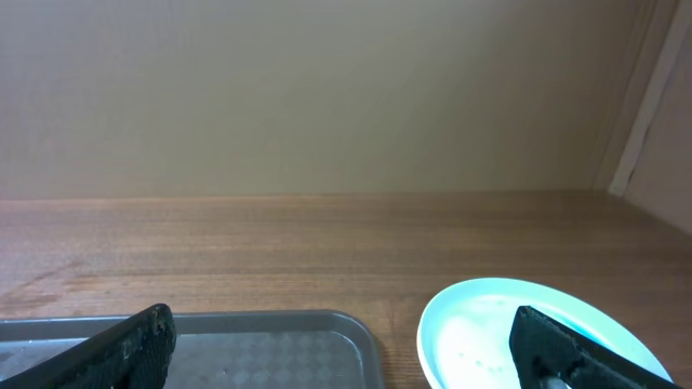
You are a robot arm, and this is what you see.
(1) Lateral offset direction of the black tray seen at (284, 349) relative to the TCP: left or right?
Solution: left
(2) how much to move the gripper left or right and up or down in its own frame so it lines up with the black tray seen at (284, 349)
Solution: Shift 2.1 inches left and 7.5 inches down.
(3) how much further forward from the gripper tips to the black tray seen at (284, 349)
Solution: Estimated 6.2 inches.
